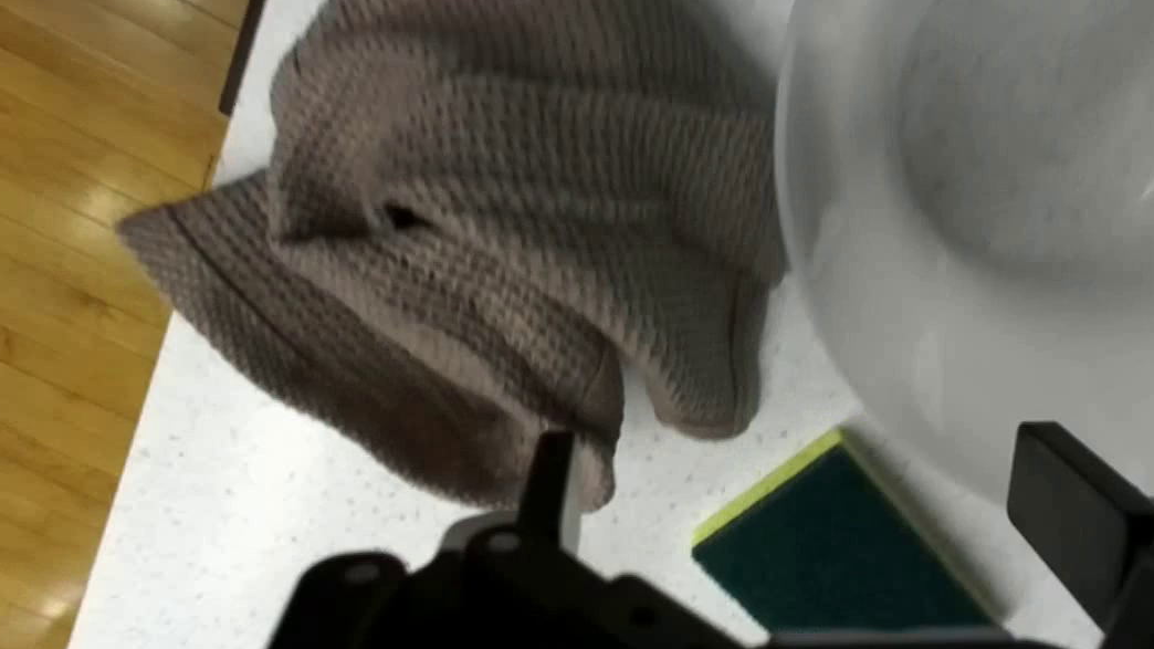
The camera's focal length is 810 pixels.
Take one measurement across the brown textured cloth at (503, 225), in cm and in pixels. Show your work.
Actual size: about 17.0 cm
Edge pixels: (300, 40), (730, 433)
Apparent size = sqrt((730 - 300)^2 + (433 - 40)^2) = 583 px
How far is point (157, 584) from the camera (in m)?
0.335
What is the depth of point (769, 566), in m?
0.298
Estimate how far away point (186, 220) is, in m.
0.249
